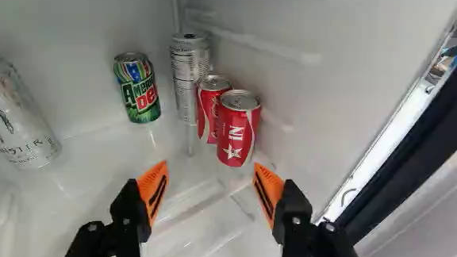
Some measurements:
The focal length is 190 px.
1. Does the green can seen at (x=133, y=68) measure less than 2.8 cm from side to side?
no
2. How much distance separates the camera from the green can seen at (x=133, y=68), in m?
The camera is 0.304 m from the green can seen at (x=133, y=68).
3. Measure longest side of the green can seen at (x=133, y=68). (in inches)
Around 5.0 in long.
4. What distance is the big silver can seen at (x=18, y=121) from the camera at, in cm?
That's 23.7 cm.
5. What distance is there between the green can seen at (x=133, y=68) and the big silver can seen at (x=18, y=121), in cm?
Somewhere around 16.7 cm.
